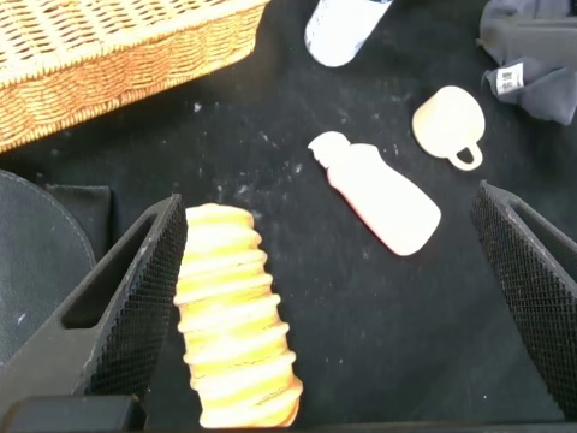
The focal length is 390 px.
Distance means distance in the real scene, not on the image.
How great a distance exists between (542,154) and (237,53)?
34.3 cm

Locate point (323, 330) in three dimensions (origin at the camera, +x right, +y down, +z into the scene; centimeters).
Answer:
(2.6, 8.2, 28.1)

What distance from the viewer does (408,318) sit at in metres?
0.305

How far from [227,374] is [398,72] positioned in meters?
0.317

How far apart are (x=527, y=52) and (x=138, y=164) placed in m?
0.257

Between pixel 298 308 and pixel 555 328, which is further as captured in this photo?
pixel 298 308

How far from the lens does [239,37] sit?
0.983ft

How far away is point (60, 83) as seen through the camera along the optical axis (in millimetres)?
225

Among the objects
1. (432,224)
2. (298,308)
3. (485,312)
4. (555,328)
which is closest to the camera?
(555,328)

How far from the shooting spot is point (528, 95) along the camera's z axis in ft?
1.311

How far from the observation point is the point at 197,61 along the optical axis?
11.40 inches

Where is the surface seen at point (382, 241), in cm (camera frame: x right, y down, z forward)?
(7.5, 1.9, 30.5)

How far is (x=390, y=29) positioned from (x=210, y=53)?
20.5 cm

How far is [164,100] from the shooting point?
0.959 feet

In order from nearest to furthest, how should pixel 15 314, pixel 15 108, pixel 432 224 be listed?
pixel 15 314 < pixel 15 108 < pixel 432 224

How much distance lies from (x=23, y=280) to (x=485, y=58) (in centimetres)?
47.6

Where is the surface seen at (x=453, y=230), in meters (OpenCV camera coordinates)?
(0.149, 0.012, 0.346)

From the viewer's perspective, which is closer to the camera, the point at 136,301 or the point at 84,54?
the point at 136,301

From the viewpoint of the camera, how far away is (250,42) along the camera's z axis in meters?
0.317

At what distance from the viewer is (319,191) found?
12.33 inches

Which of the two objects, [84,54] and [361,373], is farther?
[361,373]

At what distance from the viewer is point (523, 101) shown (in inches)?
15.99

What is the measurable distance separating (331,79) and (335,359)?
0.237 meters
